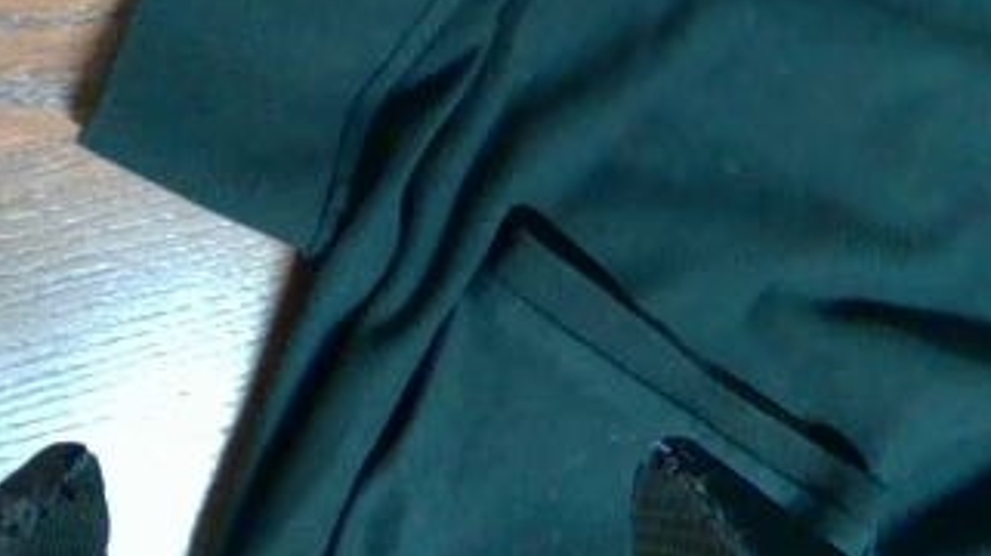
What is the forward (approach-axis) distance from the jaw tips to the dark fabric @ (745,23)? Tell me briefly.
201 millimetres or so.
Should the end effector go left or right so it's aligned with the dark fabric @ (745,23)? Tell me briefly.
Looks like right.
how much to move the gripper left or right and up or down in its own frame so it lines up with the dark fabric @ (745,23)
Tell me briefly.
It's 107 millimetres right and 24 millimetres down.
